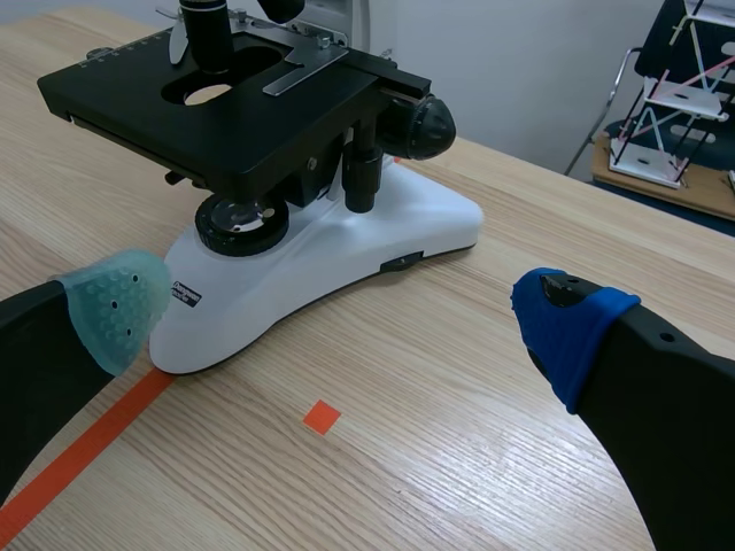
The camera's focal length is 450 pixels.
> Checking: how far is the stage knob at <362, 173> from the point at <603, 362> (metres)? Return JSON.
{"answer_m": 0.232}
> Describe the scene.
A microscope with a white base and a black stage stands on a light wood-grain table, with a red strip and a small red square on the tabletop. Two black gripper fingers reach in from the sides, one with a translucent teal tip and the other with a blue covering. In the background are a pale wall and a white rack-like structure with thin rods.
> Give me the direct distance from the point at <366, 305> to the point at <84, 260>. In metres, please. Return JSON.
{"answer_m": 0.252}
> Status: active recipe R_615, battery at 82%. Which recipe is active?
The active recipe is R_615.
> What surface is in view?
A light wood-grain tabletop.
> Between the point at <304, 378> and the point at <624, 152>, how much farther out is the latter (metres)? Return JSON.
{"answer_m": 0.729}
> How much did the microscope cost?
Can't tell from the photo.
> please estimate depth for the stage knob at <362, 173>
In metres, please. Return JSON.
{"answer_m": 0.298}
